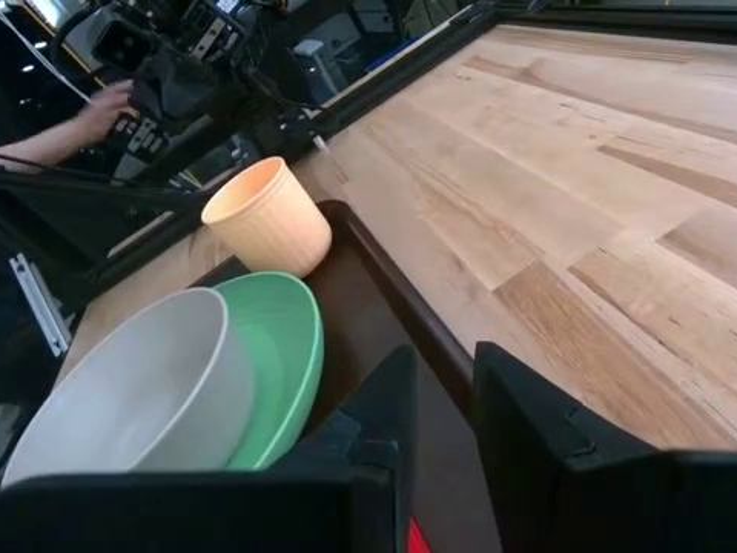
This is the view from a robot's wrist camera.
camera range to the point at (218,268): 53.3 centimeters
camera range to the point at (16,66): 317.9 centimeters
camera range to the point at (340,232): 47.5 centimeters
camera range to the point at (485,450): 8.8 centimeters
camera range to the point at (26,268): 68.7 centimeters
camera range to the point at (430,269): 37.6 centimeters
